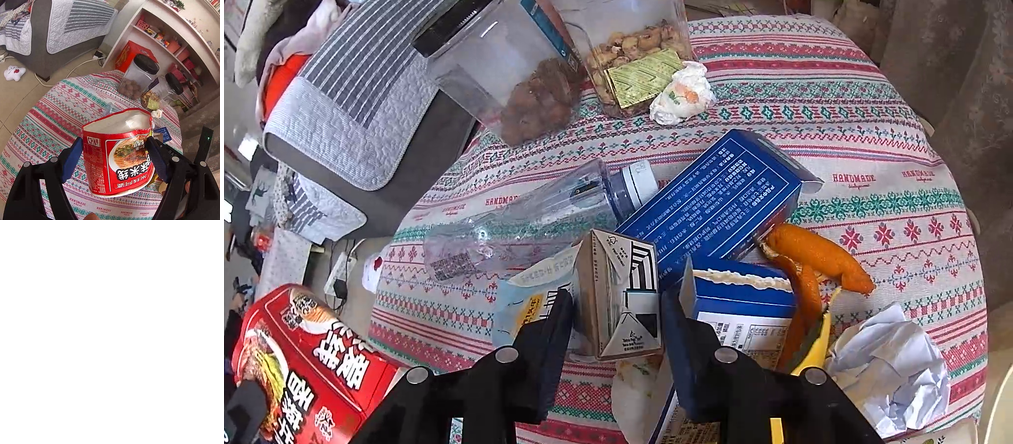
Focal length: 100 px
### Report the depth difference of the patterned tablecloth at pixel x=52, y=108 with respect to the crushed red noodle cup at pixel x=118, y=152.
Around 15.7 cm, I think.

### Tell me the distance between the camera and point x=159, y=62.
Maybe 100.8 cm.

### Could you estimate how far point x=71, y=75 is from the camera?
It's about 67.2 cm away.

### Depth reading at point x=75, y=101?
I'd estimate 29.5 cm.

### distance from camera to point x=91, y=26?
53.9 cm or so.

